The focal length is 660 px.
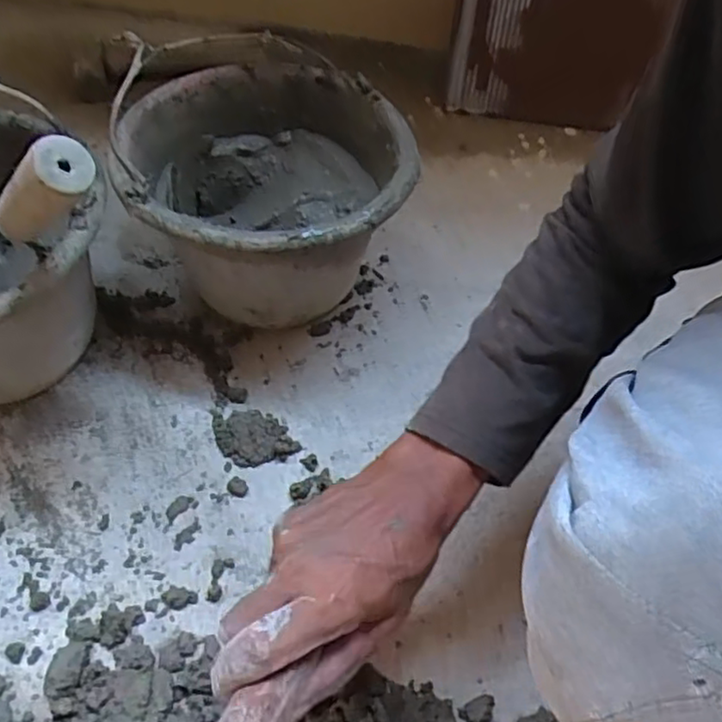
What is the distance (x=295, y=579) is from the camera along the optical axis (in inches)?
12.95

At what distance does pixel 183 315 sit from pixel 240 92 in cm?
22.4

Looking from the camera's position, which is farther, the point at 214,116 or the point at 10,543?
the point at 214,116

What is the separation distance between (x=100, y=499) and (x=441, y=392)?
0.977 feet

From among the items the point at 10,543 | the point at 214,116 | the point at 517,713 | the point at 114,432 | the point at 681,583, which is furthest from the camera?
the point at 214,116

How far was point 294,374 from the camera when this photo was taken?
0.600 m

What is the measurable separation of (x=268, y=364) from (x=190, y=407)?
0.079 meters

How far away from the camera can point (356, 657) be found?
1.119 feet

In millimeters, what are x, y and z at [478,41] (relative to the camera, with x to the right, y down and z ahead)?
(142, -384, 791)

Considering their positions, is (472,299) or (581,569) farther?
(472,299)

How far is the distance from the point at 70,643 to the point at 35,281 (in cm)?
24.9

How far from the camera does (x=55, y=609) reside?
0.474 meters

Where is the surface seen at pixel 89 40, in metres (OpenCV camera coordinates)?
(-0.397, -0.469, 0.954)

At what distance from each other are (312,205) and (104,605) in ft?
1.235

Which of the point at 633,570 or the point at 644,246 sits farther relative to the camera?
the point at 644,246

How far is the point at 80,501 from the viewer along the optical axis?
1.713ft

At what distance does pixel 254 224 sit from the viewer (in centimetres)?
62.5

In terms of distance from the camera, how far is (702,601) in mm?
152

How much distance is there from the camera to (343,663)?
0.337 metres

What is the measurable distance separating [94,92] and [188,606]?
697mm

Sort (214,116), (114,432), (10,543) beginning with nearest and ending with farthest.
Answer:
(10,543) → (114,432) → (214,116)

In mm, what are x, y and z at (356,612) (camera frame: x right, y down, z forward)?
(-2, 123, 324)

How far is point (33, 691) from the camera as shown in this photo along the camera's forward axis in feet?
1.448
